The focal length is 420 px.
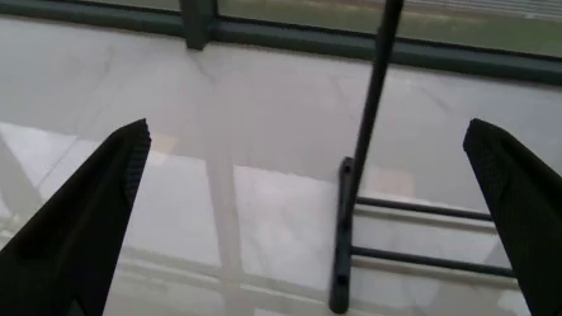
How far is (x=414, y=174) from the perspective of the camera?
1.160 meters

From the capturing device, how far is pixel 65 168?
3.736ft

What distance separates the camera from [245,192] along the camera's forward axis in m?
1.090

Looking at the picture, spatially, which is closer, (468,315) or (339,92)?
(468,315)

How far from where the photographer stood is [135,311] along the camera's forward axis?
0.865m

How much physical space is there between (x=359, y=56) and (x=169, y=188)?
0.869 meters

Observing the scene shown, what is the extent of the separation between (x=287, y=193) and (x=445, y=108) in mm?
626

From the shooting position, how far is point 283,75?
1486 mm

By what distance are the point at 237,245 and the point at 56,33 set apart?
1.293 meters

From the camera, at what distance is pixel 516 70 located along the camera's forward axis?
4.697 feet

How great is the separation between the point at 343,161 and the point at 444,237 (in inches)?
12.30

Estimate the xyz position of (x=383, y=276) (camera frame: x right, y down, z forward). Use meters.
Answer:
(0.227, 0.263, 0.935)

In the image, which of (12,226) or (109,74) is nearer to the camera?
(12,226)

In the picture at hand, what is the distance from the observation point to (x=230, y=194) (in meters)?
1.083

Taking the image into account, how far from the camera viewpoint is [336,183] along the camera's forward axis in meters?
1.121

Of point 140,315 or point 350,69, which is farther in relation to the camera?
point 350,69

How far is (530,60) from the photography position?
145.4 centimetres

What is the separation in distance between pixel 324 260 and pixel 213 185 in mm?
353

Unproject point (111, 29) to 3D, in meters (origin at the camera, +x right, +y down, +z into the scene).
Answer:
(-0.706, -0.531, 1.676)

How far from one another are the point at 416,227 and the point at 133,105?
3.078 feet

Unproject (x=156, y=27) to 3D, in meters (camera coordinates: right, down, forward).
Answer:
(-0.502, -0.526, 1.633)
